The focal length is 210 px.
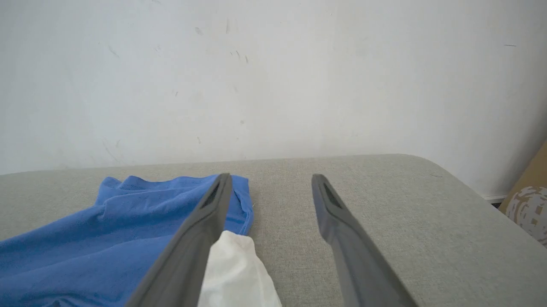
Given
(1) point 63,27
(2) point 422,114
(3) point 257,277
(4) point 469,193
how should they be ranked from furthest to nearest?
(2) point 422,114 → (1) point 63,27 → (4) point 469,193 → (3) point 257,277

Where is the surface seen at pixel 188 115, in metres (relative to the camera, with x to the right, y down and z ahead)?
(-0.209, -0.096, 0.533)

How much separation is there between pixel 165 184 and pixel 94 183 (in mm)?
159

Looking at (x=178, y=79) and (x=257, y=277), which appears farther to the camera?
(x=178, y=79)

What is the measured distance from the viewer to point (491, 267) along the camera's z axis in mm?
222

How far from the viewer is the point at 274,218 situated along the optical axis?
29.0 centimetres

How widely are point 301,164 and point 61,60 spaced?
1.931 ft

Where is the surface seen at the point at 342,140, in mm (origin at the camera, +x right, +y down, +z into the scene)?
(199, -33, 583)

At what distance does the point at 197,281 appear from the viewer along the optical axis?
0.068m

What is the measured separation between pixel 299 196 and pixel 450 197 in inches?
9.73

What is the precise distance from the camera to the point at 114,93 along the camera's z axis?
500 millimetres

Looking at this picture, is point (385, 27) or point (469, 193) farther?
point (385, 27)

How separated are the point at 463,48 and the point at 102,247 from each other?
772 mm

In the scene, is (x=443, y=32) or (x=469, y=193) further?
(x=443, y=32)

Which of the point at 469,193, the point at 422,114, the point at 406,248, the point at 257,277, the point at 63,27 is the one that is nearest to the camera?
the point at 257,277

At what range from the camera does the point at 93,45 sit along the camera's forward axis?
1.465ft

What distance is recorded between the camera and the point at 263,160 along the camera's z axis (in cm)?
45.0

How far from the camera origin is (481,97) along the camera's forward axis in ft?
1.727

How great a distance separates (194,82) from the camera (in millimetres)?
493

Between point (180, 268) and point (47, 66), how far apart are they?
675mm

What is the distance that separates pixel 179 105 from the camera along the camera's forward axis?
0.520 m

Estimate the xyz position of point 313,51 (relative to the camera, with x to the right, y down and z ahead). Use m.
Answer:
(0.097, -0.227, 0.466)

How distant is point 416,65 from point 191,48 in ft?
1.702
